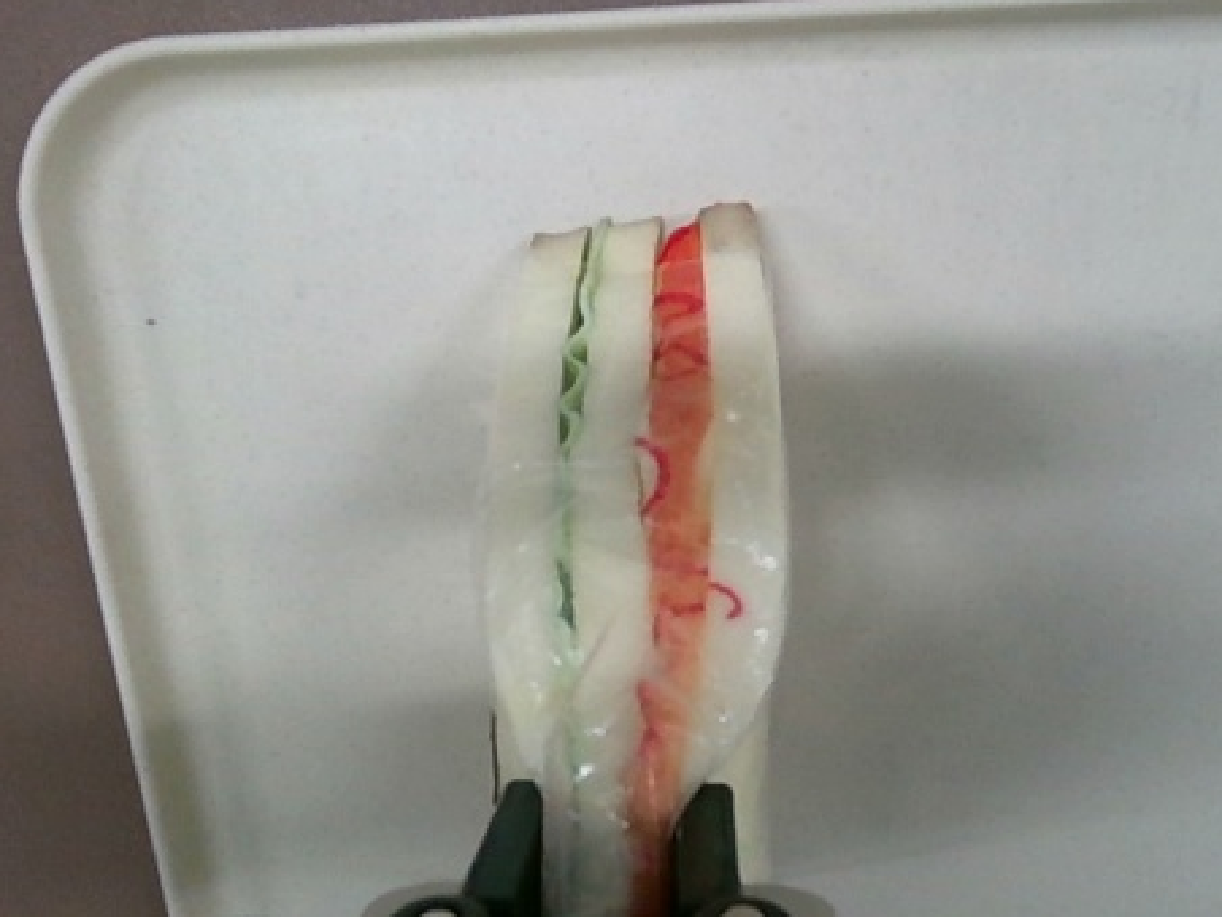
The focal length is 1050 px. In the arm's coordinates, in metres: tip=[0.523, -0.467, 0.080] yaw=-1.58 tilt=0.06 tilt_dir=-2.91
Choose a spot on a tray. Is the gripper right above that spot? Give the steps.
Tray: pixel (1169, 271)
Spot straight below the gripper: (621, 837)
Error right in the picture: about 0.114 m
Error up in the picture: about 0.084 m
Picture right, in the arm's axes = (cos(yaw), sin(yaw)) = (cos(-1.58), sin(-1.58)) = (-0.009, -1.000)
Picture up, in the arm's axes = (-sin(yaw), cos(yaw)) = (1.000, -0.009)
Move = error right * picture right + error up * picture up = 0.114 * (-0.009, -1.000) + 0.084 * (1.000, -0.009) = (0.083, -0.115) m
Goal = tip + move = (0.523, -0.467) + (0.083, -0.115) = (0.606, -0.582) m
Length of the move = sqrt(0.083^2 + (-0.115)^2) = 0.142 m
Lined up (within 0.02 m)? 0.142 >= 0.02, so no
